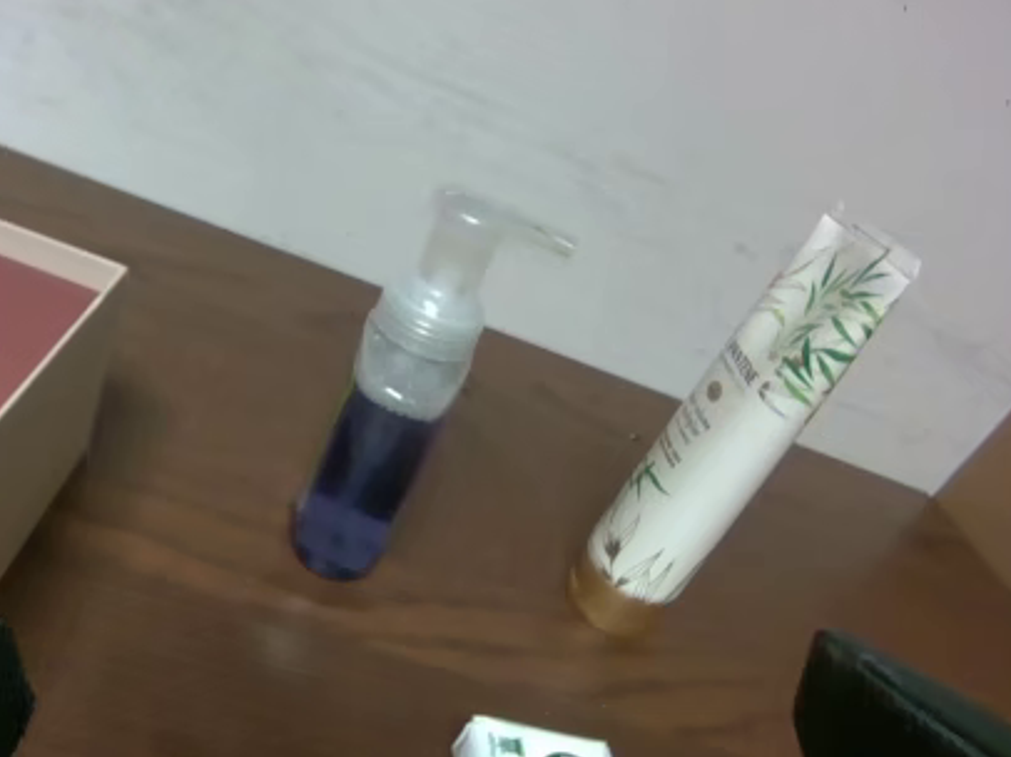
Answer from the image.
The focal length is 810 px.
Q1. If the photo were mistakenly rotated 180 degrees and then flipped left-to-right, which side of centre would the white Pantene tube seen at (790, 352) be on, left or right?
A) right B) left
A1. A)

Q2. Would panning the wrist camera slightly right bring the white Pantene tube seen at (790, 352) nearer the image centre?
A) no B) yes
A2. B)

